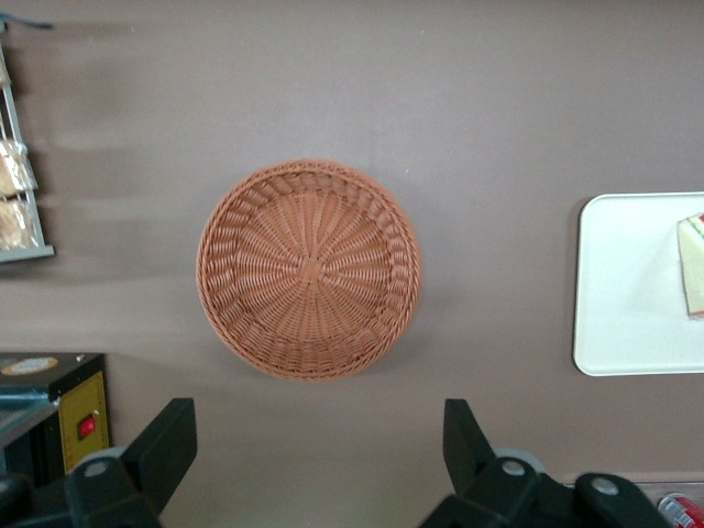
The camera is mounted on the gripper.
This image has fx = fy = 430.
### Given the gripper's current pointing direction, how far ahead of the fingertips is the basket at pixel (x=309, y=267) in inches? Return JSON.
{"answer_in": 17.3}

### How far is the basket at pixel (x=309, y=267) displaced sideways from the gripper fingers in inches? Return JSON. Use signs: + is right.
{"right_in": -1.9}

